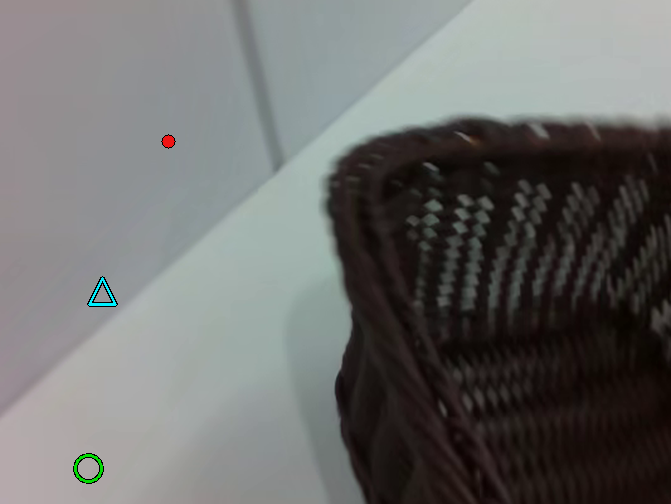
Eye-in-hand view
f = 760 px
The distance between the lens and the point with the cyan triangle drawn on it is 0.440 m.
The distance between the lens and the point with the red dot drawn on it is 0.417 m.
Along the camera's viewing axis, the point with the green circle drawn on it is 0.417 m out.
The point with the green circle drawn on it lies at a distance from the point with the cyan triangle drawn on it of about 0.097 m.
